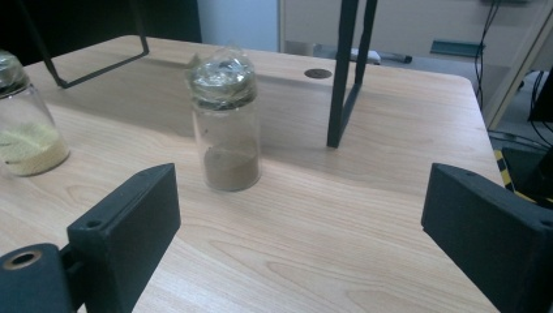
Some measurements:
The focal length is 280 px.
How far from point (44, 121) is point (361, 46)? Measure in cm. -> ~49.4 centimetres.
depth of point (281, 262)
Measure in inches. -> ~9.8 inches.
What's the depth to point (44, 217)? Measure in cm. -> ~29.7 centimetres.
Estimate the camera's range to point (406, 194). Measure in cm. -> ~31.5 centimetres.
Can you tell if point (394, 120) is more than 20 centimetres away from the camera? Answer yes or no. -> Yes.
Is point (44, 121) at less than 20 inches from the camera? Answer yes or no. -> Yes.
